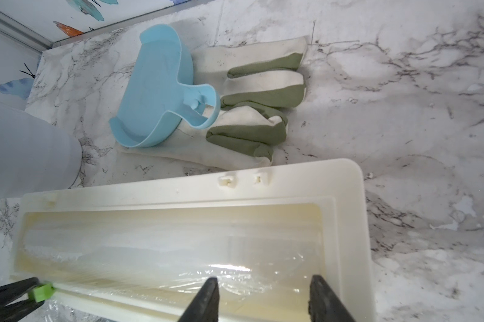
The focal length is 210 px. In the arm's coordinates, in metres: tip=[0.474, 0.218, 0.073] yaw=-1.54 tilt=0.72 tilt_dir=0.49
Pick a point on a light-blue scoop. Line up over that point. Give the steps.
Light-blue scoop: pixel (158, 87)
Where the gripper would land: (297, 254)
Error right in the image ≈ -0.176 m
Error up in the image ≈ 0.179 m
Image right, in the arm's axes = (cos(yaw), sin(yaw)) = (cos(-1.54), sin(-1.54)) = (0.031, -1.000)
Image up, in the arm's axes = (-sin(yaw), cos(yaw)) = (1.000, 0.031)
Move = error right · image right + error up · image up = -0.176 · (0.031, -1.000) + 0.179 · (1.000, 0.031) = (0.174, 0.182) m
Target = tip + move = (0.474, 0.218) + (0.174, 0.182) = (0.648, 0.400) m
Distance to move = √(0.174² + 0.182²) = 0.252 m
Lined up already (within 0.02 m)? 0.252 ≥ 0.02, so no
